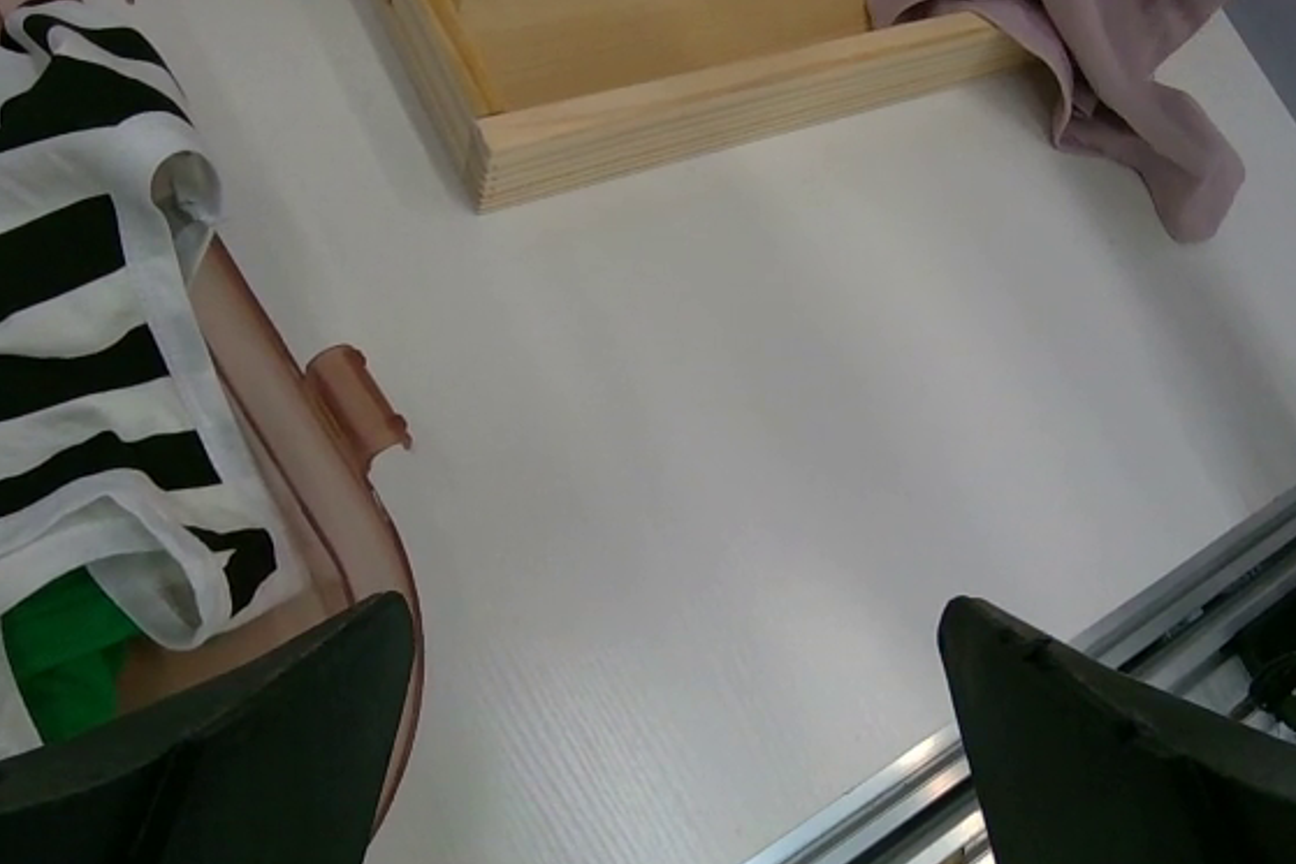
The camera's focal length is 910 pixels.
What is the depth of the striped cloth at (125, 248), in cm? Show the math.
Actual size ≈ 17.4 cm
Endpoints: (125, 26), (125, 610)
Apparent size = 610 - 26 = 584 px
Distance = focal length · actual size / apparent size = 910 · 17.4 / 584 = 27.1 cm
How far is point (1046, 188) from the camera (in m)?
0.560
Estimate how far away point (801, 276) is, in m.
0.481
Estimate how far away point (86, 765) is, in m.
0.077
